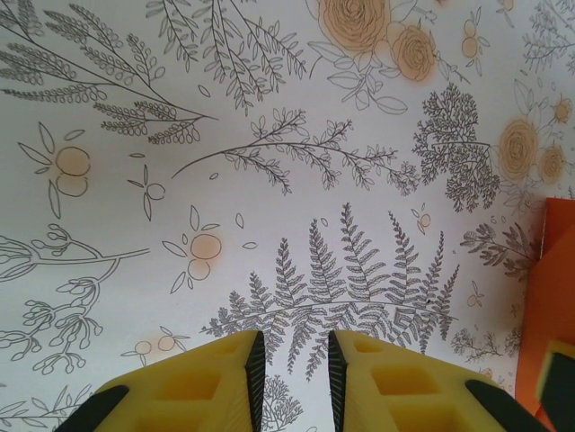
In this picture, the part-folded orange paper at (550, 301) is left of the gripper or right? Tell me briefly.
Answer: Right, no doubt.
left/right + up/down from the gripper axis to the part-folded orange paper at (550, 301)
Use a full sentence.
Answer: It's 17 centimeters to the right and 8 centimeters down in the gripper's frame.
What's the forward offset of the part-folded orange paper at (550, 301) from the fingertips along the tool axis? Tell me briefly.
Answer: Approx. 11 centimeters.
